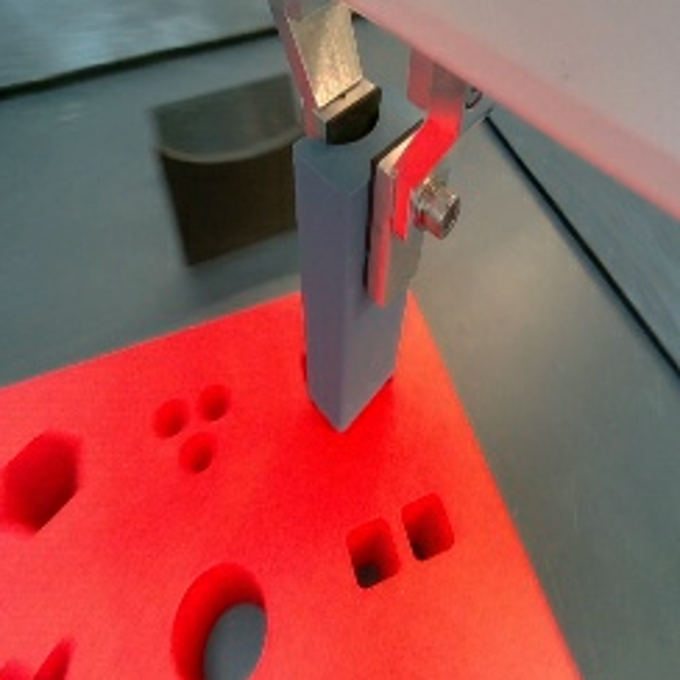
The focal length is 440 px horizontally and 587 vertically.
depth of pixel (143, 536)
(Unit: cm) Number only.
17.7
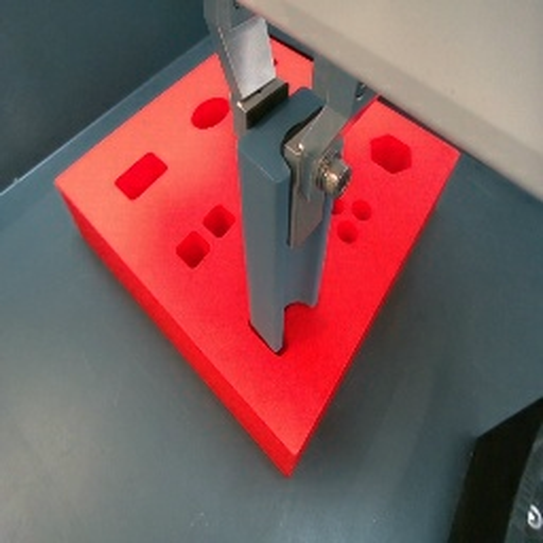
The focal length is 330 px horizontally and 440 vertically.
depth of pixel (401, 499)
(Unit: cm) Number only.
20.3
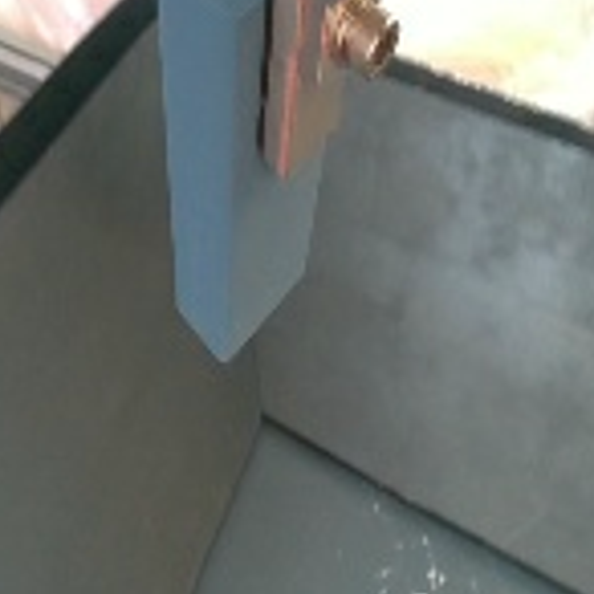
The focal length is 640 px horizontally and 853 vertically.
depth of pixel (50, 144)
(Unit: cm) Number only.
36.8
